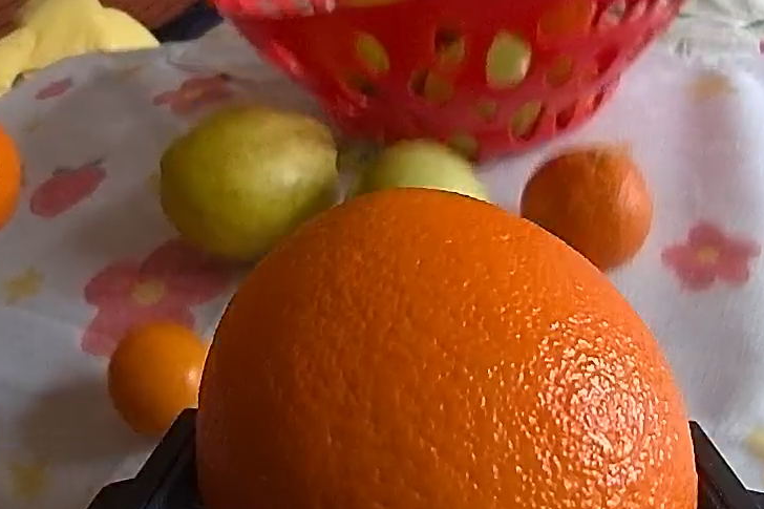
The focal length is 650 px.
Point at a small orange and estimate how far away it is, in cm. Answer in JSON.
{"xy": [593, 197], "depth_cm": 20.2}
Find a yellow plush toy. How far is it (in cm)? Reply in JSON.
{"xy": [63, 22], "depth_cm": 65.0}
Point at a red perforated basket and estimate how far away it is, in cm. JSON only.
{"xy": [483, 65], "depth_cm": 21.1}
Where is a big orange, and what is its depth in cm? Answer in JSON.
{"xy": [447, 467], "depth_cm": 6.7}
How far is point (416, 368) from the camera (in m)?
0.072
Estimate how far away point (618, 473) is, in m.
0.072
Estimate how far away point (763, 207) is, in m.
0.238
